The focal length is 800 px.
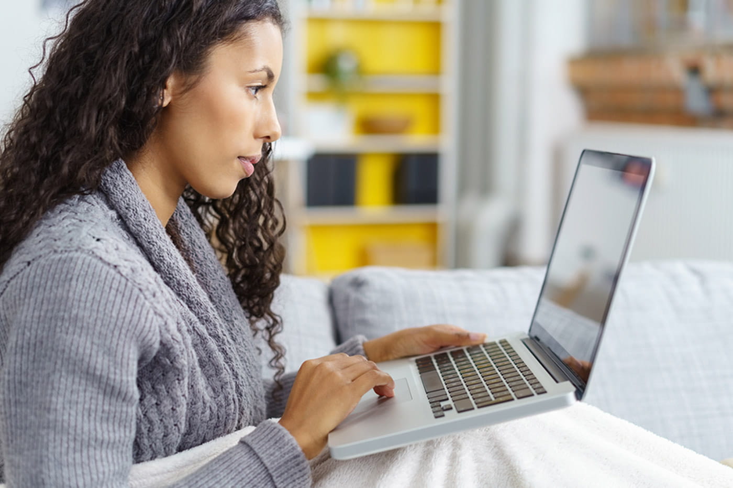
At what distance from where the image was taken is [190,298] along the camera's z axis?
92 centimetres

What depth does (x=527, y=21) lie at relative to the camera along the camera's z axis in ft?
13.7

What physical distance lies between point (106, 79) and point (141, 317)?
0.28 meters

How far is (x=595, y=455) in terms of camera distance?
88cm

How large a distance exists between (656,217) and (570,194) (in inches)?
96.0

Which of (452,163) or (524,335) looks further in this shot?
(452,163)

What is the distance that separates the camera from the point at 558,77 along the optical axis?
4.20 m

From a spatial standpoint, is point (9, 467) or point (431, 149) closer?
point (9, 467)

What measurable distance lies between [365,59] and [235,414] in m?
3.68

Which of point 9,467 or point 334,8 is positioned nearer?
point 9,467

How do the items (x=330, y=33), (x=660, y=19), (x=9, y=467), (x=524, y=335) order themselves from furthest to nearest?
(x=330, y=33)
(x=660, y=19)
(x=524, y=335)
(x=9, y=467)

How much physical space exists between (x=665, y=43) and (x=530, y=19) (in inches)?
30.7

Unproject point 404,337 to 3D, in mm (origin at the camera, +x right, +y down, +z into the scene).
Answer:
(57, 137, 1179)

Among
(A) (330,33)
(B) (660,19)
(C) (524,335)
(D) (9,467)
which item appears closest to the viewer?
(D) (9,467)

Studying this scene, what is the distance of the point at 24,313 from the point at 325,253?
3.78m

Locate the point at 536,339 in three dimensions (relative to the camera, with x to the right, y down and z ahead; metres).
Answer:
(0.24, 0.13, 1.12)

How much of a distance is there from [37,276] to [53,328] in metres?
0.05

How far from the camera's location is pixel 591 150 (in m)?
1.10

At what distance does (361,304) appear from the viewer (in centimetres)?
142

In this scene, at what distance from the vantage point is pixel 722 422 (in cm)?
136

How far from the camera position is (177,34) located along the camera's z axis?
2.86 feet

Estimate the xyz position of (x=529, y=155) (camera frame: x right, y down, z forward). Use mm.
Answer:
(857, -462, 4215)

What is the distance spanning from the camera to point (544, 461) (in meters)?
0.87
